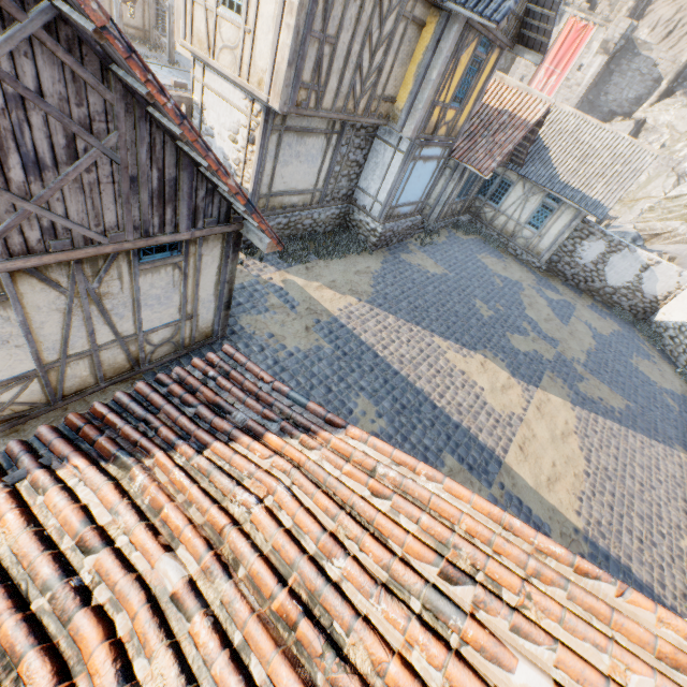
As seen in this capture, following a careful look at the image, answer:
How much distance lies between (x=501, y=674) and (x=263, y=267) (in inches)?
393

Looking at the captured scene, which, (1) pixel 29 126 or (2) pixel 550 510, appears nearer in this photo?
(1) pixel 29 126

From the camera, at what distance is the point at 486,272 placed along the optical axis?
15992 mm

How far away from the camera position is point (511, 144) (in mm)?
14156

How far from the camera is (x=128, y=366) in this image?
6.32 metres

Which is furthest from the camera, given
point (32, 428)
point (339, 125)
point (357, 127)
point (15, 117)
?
point (357, 127)

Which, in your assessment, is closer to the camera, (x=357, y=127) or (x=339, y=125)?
(x=339, y=125)

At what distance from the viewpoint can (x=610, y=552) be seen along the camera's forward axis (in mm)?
7555

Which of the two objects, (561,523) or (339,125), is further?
(339,125)

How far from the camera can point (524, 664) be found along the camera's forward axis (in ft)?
5.47

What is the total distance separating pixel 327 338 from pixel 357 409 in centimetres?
221

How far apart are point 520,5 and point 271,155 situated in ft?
29.1

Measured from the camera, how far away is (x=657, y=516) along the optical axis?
8812 millimetres

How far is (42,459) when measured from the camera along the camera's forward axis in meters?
2.48

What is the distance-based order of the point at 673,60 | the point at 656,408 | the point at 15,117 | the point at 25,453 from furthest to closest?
the point at 673,60, the point at 656,408, the point at 15,117, the point at 25,453

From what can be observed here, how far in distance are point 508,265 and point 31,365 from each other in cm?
1853

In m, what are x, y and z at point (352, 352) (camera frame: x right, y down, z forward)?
(0.24, 0.24, 9.09)

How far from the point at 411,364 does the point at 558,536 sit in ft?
16.4

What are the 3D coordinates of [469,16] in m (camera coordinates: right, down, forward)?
(3.06, -7.92, 8.33)

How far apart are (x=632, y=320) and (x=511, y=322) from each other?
10.2m

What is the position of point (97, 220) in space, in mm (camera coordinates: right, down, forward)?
(-2872, -1433, 4004)

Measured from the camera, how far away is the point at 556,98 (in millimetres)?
40500

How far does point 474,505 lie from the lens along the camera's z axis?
2412mm
